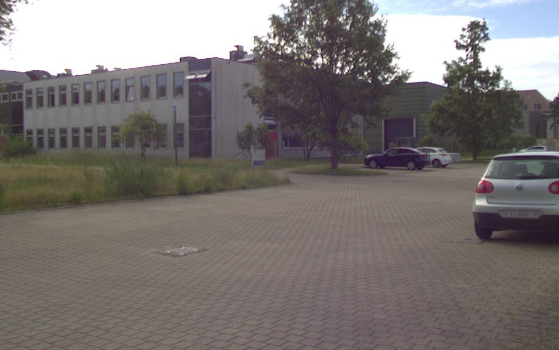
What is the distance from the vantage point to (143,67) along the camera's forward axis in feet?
147

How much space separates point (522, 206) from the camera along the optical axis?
8.82m

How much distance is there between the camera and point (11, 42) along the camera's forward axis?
23.5m

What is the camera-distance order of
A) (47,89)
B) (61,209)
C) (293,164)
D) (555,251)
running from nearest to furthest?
(555,251), (61,209), (293,164), (47,89)

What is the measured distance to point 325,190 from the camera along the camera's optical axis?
19.8 meters

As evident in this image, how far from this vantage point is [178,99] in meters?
42.8

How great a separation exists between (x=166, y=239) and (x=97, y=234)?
1.36 m

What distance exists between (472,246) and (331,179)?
59.3 ft

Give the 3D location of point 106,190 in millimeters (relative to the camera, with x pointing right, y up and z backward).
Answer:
(-4974, -431, -15694)

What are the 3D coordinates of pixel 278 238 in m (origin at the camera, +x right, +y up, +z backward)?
(-0.02, -1.10, -9.83)

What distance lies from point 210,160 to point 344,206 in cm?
2286

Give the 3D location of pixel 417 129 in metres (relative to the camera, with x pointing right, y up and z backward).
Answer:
(19.59, 6.28, -78.38)

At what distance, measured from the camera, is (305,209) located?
14147mm

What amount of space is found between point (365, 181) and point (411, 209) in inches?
475

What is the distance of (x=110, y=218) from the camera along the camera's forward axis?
39.9ft

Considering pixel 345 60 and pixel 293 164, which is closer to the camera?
pixel 345 60

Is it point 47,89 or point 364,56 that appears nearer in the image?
point 364,56

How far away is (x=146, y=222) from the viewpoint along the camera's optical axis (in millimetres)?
11782

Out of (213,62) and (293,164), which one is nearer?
(293,164)

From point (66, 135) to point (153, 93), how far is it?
41.0 feet

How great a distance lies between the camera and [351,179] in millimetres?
26818

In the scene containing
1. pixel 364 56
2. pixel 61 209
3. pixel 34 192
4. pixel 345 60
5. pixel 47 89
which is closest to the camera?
pixel 61 209

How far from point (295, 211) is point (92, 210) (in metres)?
4.97
